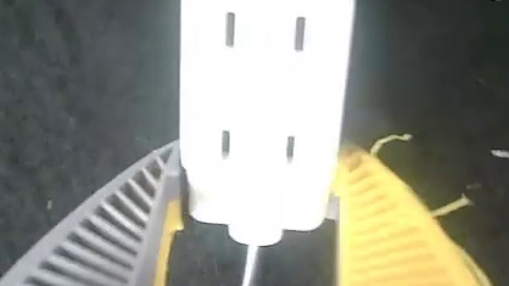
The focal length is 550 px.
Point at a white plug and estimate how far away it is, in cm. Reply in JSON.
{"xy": [267, 27], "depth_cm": 10.0}
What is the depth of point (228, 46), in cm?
10.2
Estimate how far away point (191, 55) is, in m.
0.103
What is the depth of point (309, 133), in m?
0.107
